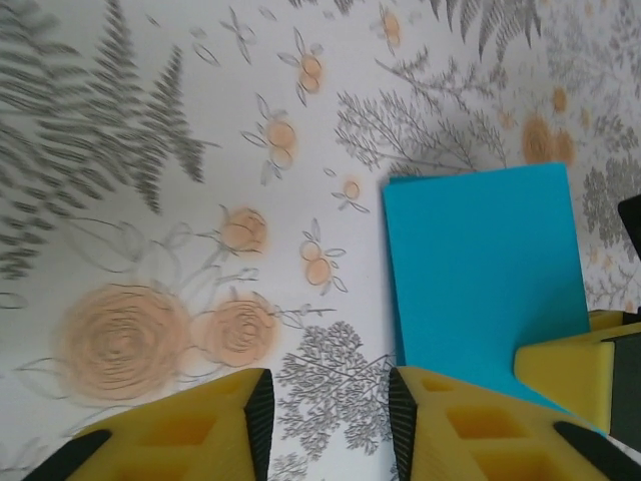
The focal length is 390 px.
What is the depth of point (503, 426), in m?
0.067
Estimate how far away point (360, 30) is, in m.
0.193
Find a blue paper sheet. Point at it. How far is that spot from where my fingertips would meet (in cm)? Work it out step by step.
Where the fingertips would meet: pixel (331, 383), depth ≈ 9.4 cm
Blue paper sheet: pixel (484, 250), depth ≈ 18.2 cm
Forward = object depth - fingertip depth = 18.2 - 9.4 = 8.8 cm
Right of the fingertips ≈ 7.3 cm
Down from the fingertips ≈ -3.0 cm
Straight-line distance = sqrt(forward^2 + right^2 + down^2) = sqrt(8.8^2 + 7.3^2 + (-3.0)^2) = 11.8 cm
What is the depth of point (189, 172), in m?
0.144
